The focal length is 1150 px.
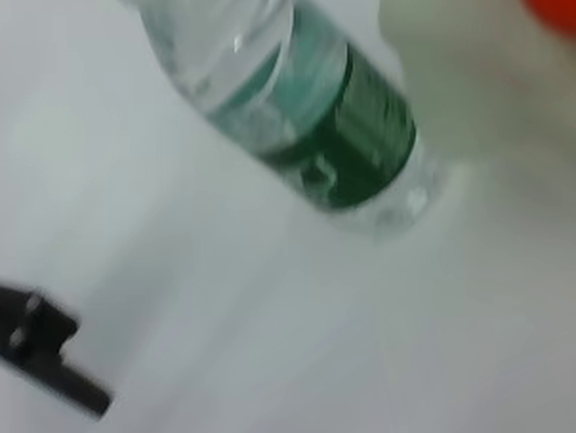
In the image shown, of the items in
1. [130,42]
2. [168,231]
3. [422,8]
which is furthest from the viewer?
[130,42]

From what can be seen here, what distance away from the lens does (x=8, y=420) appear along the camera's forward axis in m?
0.58

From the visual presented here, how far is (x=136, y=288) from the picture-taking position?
56.6 cm

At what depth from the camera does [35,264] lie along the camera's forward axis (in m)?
0.62

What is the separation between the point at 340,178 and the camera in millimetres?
448

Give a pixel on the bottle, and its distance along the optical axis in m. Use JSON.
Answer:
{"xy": [277, 79], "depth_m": 0.408}

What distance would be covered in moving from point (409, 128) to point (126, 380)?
0.19 metres

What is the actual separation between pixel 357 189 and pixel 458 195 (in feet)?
0.15

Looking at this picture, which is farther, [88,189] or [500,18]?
[88,189]

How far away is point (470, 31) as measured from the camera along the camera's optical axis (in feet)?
1.52

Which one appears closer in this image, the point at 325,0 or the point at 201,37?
the point at 201,37

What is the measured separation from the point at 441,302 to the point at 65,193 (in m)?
0.26

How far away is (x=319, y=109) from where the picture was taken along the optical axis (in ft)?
1.38

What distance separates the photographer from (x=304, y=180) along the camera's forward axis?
0.45 meters

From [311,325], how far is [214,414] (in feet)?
0.19

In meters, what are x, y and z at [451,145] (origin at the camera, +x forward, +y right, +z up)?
(0.420, 0.059, 0.026)

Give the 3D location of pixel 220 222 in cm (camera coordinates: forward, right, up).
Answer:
(55.2, -3.2, -0.3)

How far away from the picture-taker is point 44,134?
670mm
